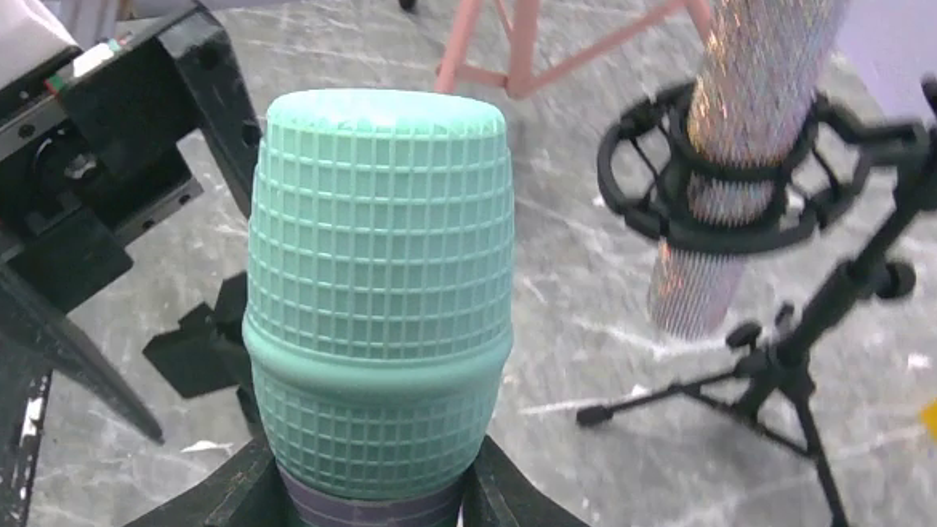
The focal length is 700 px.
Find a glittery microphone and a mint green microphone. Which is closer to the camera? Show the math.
Glittery microphone: at (777, 16), depth ≈ 20.8 cm
Mint green microphone: at (382, 228), depth ≈ 9.3 cm
Depths: 9.3 < 20.8
Answer: mint green microphone
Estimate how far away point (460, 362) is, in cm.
10.3
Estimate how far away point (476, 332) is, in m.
0.10
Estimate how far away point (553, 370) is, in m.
0.49
